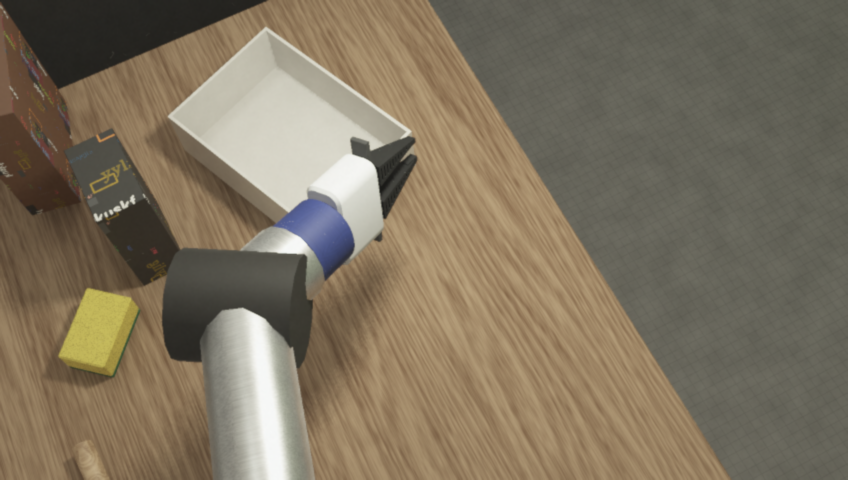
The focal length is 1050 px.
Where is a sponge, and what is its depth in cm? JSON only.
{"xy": [99, 333], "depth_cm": 121.6}
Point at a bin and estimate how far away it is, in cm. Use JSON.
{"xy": [277, 123], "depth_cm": 137.0}
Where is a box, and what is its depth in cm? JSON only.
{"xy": [123, 205], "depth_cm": 113.0}
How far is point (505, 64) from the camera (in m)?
2.35
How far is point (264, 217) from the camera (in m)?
1.31
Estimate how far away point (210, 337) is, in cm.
85.6
